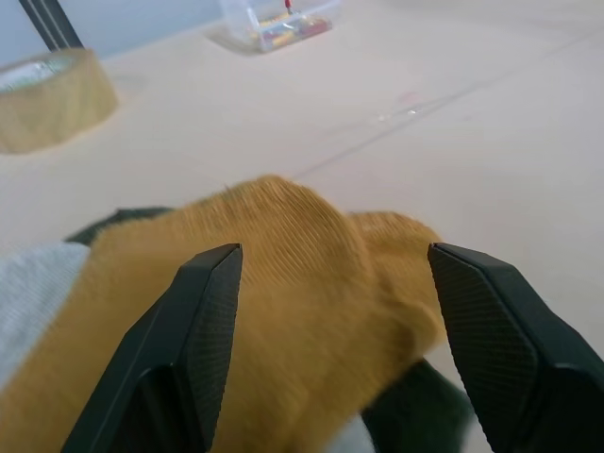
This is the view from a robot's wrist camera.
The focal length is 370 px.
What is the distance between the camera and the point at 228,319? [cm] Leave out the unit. 8.6
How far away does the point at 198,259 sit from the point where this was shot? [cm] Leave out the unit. 8.8
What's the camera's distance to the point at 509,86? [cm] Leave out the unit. 23.9
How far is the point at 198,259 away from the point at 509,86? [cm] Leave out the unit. 24.1
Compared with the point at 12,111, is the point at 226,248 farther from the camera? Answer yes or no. no
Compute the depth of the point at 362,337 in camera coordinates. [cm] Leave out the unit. 10.0
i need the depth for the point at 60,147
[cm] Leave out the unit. 30.3
